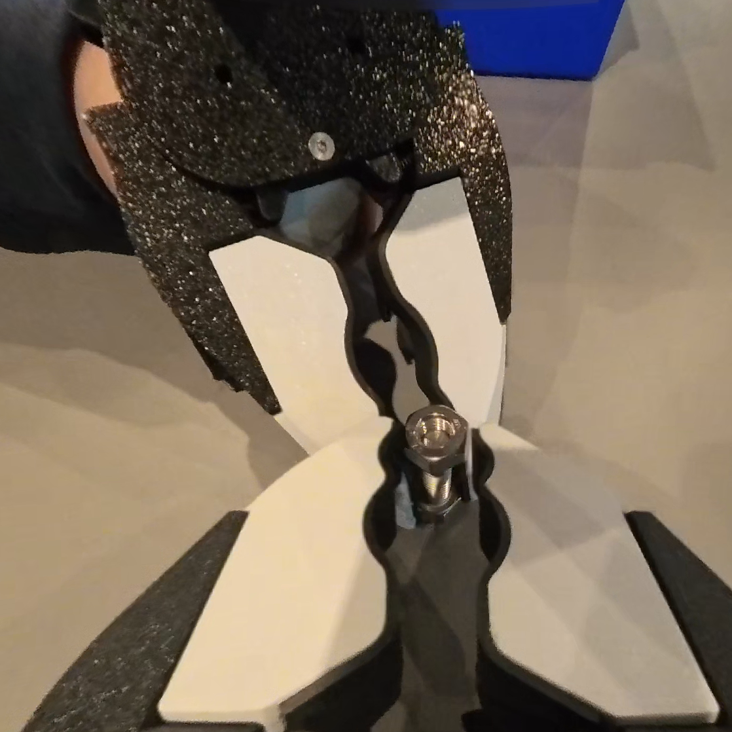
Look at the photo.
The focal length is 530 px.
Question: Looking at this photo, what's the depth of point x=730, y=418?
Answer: 180mm

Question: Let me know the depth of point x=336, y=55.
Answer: 136mm

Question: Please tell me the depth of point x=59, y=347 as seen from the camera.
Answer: 222mm

